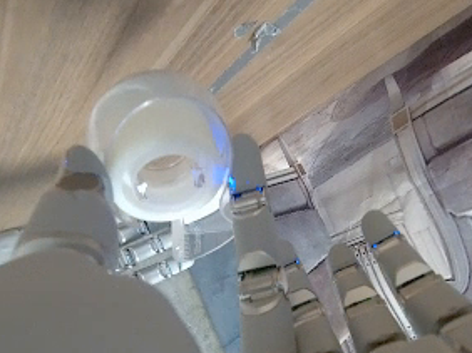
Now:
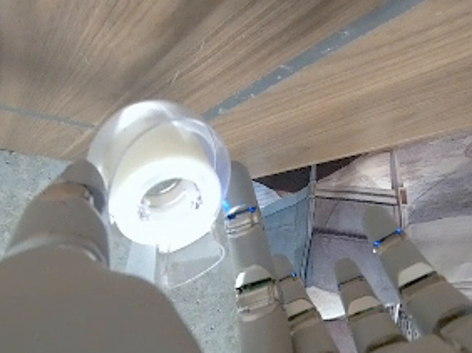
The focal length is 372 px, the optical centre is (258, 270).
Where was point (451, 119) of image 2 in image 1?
[310, 101]
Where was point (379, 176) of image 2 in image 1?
[276, 160]
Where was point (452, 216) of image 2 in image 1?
[341, 170]
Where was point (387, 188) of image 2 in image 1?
[286, 167]
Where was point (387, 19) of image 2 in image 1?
[236, 72]
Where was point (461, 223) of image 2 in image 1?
[348, 173]
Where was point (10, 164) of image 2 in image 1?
out of view
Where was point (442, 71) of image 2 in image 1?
[288, 80]
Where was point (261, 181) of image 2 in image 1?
hidden
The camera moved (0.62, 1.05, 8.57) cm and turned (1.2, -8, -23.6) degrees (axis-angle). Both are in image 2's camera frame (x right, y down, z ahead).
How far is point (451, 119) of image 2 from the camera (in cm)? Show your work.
In image 1: (310, 101)
Lens distortion: small, but non-square pixels can throw off triangulation
Depth by eye ~ 41.1 cm
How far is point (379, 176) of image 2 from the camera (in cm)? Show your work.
In image 1: (276, 160)
Lens distortion: small, but non-square pixels can throw off triangulation
Depth by eye ~ 53.9 cm
